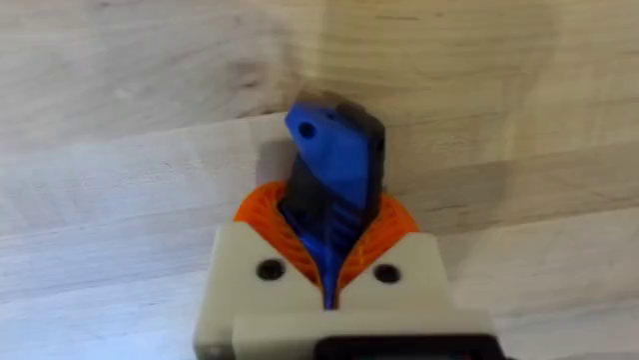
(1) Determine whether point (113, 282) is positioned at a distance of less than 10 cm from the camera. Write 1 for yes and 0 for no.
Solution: 0
